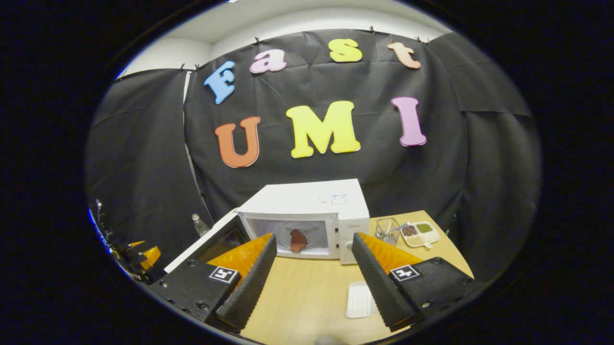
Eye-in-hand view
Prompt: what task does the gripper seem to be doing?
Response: probably handling food at the microwave

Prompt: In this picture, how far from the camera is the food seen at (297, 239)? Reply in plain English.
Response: Approximately 56.4 centimeters.

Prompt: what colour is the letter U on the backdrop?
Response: orange-red

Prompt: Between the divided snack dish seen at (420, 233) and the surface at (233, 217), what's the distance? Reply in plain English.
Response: My estimate is 71.3 centimeters.

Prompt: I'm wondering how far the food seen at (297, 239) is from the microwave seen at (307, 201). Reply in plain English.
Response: ~20.9 centimeters

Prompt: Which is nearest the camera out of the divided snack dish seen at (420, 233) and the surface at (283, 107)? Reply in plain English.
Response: The nearer one is the divided snack dish seen at (420, 233).

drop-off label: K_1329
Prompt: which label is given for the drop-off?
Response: K_1329

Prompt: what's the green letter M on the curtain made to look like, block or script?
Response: block style, but the M is yellow

